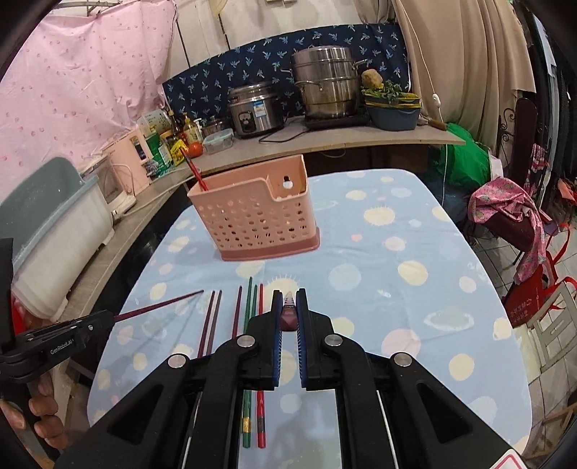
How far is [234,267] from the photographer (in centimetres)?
39.1

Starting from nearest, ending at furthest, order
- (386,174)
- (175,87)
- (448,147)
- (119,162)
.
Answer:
(386,174)
(119,162)
(448,147)
(175,87)

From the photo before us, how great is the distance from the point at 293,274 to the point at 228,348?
278mm

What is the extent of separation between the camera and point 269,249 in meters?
0.377

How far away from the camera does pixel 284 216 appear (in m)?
0.334

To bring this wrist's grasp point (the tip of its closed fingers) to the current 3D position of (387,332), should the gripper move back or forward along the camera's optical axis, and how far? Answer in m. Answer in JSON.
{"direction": "forward", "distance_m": 0.107}

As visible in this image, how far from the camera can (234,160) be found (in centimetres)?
76.9

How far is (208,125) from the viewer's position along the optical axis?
107.0 cm

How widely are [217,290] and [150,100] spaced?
1.294 metres

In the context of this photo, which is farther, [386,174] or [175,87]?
[175,87]

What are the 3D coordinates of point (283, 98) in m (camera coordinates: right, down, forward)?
(-0.039, -0.824, 1.089)

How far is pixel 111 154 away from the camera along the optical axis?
58.4cm

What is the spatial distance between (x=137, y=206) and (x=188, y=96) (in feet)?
2.968

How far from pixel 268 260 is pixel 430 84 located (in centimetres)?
118.3

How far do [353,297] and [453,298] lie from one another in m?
0.146

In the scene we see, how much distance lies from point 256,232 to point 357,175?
338 millimetres

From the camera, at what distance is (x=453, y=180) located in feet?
2.553

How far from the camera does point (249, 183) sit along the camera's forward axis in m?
0.296

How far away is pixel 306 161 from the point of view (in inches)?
32.32

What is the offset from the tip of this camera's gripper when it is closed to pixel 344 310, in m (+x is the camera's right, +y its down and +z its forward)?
(0.070, 0.052, 0.149)

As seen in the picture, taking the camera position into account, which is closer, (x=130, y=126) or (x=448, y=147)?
(x=448, y=147)

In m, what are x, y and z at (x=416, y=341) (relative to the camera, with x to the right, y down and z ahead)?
(0.150, 0.117, 0.216)

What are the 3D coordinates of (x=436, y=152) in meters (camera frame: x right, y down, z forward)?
(0.650, -0.400, 0.778)

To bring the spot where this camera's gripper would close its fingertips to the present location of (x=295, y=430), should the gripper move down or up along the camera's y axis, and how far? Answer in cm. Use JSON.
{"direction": "down", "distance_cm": 16.3}

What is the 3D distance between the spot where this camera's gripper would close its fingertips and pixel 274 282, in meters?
0.215

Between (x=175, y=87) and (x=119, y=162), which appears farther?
(x=175, y=87)

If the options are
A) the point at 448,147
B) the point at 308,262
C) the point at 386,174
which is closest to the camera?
the point at 308,262
